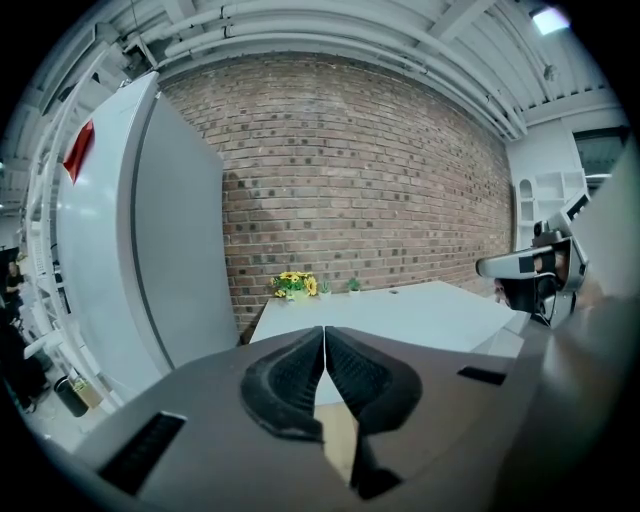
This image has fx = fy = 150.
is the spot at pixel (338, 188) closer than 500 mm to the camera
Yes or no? No
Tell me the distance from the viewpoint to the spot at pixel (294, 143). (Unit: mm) Roughly 699 mm from the viewpoint.
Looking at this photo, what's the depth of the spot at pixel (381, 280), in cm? Looks like 89.8 cm.
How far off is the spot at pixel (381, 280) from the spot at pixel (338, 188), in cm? Estimated: 60.7 cm.
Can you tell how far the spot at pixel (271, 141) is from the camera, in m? 0.678 m.
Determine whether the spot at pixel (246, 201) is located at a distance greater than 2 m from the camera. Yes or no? No
